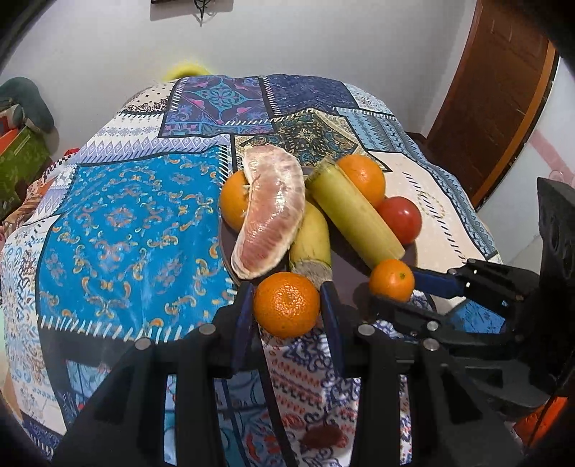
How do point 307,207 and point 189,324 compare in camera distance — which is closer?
point 189,324

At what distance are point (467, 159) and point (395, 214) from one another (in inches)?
76.60

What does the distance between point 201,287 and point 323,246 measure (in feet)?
0.33

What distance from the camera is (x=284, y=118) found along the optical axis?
1.222 ft

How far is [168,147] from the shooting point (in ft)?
0.91

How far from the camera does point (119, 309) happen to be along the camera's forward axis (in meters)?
0.14

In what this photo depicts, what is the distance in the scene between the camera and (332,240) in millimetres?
213

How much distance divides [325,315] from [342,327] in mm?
22

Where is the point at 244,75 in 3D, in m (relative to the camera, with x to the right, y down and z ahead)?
(-0.240, -0.860, 0.984)

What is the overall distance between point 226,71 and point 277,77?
71.2 centimetres

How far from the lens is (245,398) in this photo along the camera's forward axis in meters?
0.12

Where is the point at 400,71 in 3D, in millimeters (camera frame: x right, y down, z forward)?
(845, -1210, 1178)

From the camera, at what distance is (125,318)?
136mm

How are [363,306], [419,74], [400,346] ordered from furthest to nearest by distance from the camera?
[419,74] → [363,306] → [400,346]

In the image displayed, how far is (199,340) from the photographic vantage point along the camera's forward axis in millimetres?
70

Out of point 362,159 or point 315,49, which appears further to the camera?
point 315,49

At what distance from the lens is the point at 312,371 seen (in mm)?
139
